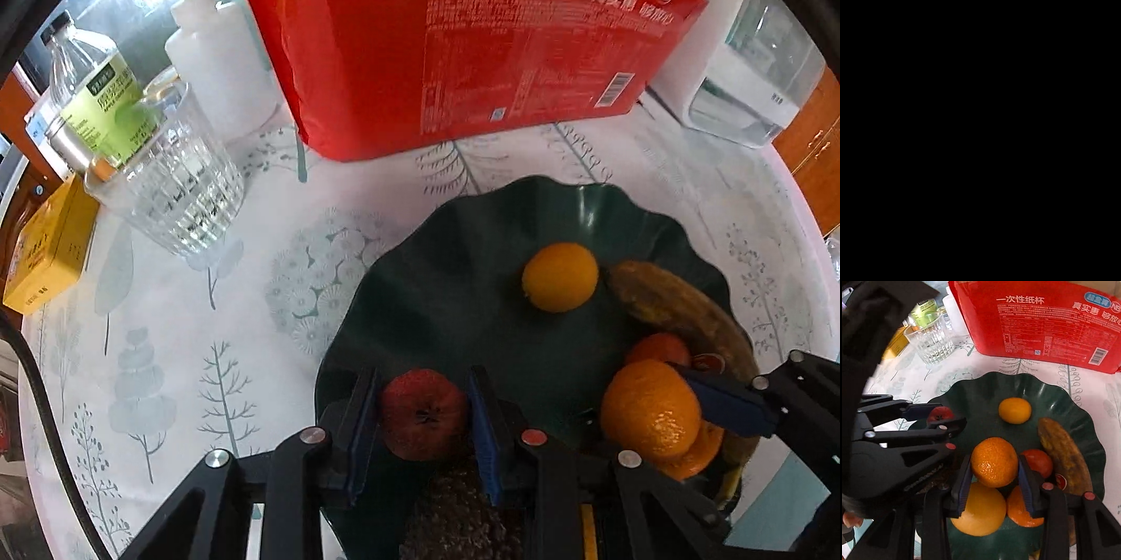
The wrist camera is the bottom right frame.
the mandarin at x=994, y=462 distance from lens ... 10.1 cm.
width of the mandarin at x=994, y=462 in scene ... 3.7 cm.
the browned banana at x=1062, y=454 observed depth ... 12.1 cm.
